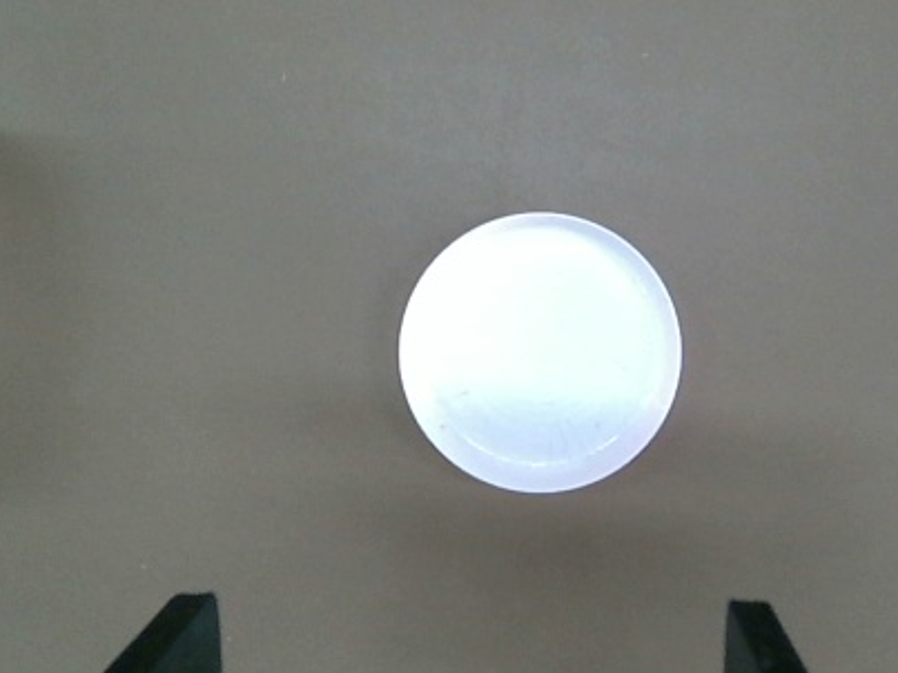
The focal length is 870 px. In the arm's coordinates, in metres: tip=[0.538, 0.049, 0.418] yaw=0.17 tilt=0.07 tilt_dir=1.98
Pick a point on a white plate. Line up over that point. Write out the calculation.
White plate: at (540, 337)
Where the gripper would land: (527, 368)
Error right in the picture ≈ 0.009 m
Error up in the picture ≈ 0.021 m
Picture right, in the arm's axes = (cos(yaw), sin(yaw)) = (cos(0.17), sin(0.17)) = (0.986, 0.169)
Picture up, in the arm's axes = (-sin(yaw), cos(yaw)) = (-0.169, 0.986)
Move = error right × picture right + error up × picture up = 0.009 × (0.986, 0.169) + 0.021 × (-0.169, 0.986) = (0.005, 0.022) m
Goal = tip + move = (0.538, 0.049) + (0.005, 0.022) = (0.543, 0.071) m
Distance to move = √(0.005² + 0.022²) = 0.023 m
Already lined up (within 0.02 m)? 0.023 ≥ 0.02, so no
